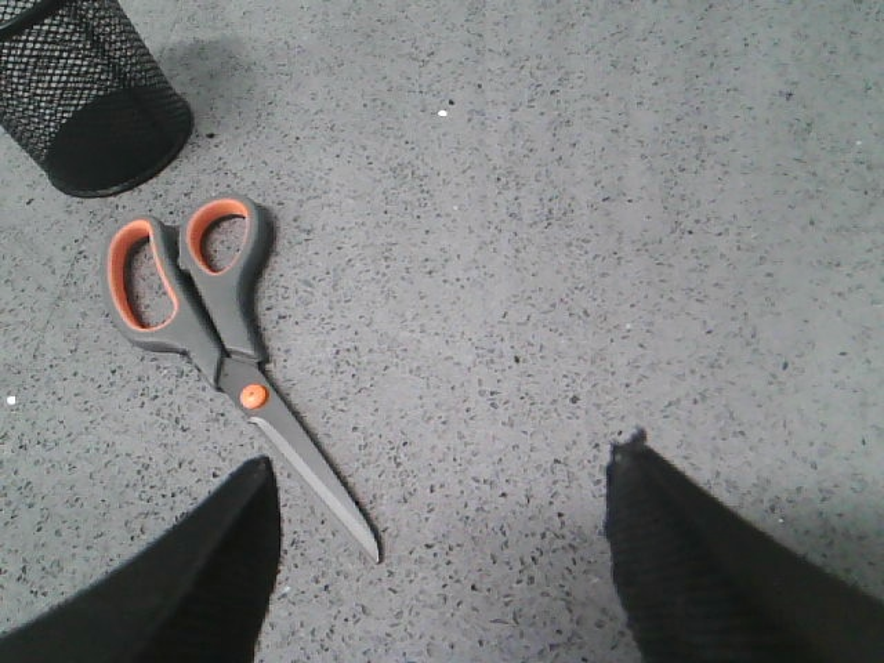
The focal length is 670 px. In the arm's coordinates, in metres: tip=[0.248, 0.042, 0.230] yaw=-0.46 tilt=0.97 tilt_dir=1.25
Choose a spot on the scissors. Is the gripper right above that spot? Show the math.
Scissors: at (210, 328)
Going straight down, the gripper lands at: (531, 624)
Error right in the picture ≈ -0.123 m
Error up in the picture ≈ 0.122 m
Picture right, in the arm's axes = (cos(yaw), sin(yaw)) = (cos(-0.46), sin(-0.46)) = (0.896, -0.444)
Picture up, in the arm's axes = (-sin(yaw), cos(yaw)) = (0.444, 0.896)
Move = error right × picture right + error up × picture up = -0.123 × (0.896, -0.444) + 0.122 × (0.444, 0.896) = (-0.056, 0.164) m
New position = tip + move = (0.248, 0.042) + (-0.056, 0.164) = (0.192, 0.206) m
Distance to move = √((-0.056)² + 0.164²) = 0.173 m
Lined up (within 0.02 m)? 0.173 ≥ 0.02, so no
